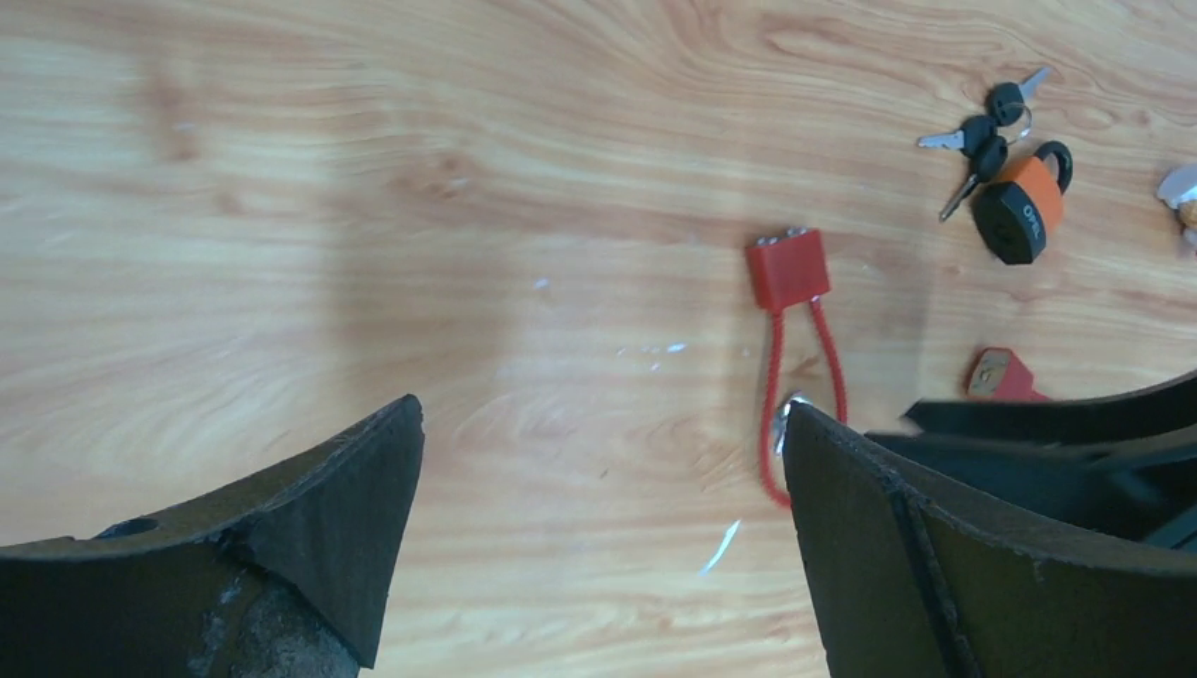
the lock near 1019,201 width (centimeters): 4.4
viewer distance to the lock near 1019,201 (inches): 12.6
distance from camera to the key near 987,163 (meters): 0.326
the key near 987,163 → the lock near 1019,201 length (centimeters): 2.6
